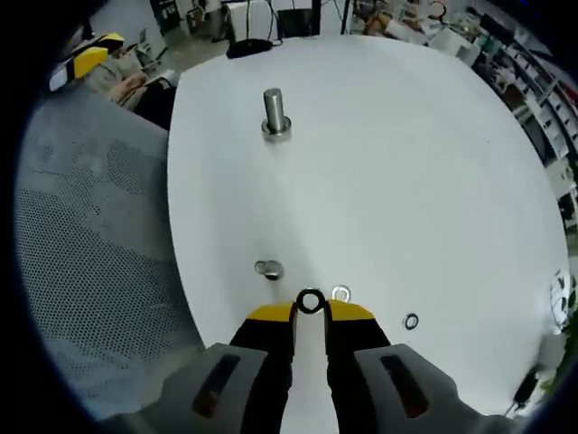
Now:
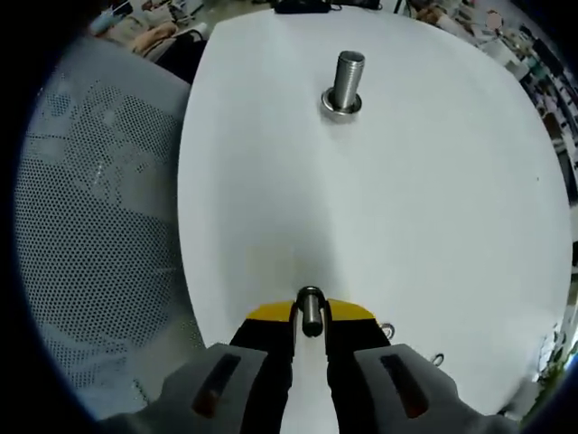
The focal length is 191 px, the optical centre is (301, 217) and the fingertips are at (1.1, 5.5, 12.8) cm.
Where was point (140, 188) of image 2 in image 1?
[134, 229]
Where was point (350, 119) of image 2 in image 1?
[287, 138]
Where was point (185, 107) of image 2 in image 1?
[166, 150]
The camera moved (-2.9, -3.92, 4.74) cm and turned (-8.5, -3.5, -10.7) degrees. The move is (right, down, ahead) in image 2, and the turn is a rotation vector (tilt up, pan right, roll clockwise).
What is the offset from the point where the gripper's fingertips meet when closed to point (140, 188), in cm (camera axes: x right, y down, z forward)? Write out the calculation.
Same point in image 1: (134, 229)
Lens distortion: too large to triangulate
Depth by eye ≈ 14.1 cm
Right of the camera ≈ -16.5 cm
Down from the camera ≈ -2.9 cm
From the fingertips = (right, down, depth) - fingertips = (-16.5, -2.9, 14.1) - (1.1, 5.5, 12.8) = (-17.6, -8.4, 1.3) cm
If I closed now, would that point be between the fingertips? no
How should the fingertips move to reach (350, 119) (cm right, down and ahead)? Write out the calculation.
Same point in image 1: (287, 138)
Lens distortion: too large to triangulate
Depth by eye ≈ 16.1 cm
Right of the camera ≈ 4.6 cm
Down from the camera ≈ -9.2 cm
From the fingertips = (right, down, depth) - fingertips = (4.6, -9.2, 16.1) - (1.1, 5.5, 12.8) = (3.5, -14.7, 3.3) cm
If I closed now, would that point be between the fingertips? no
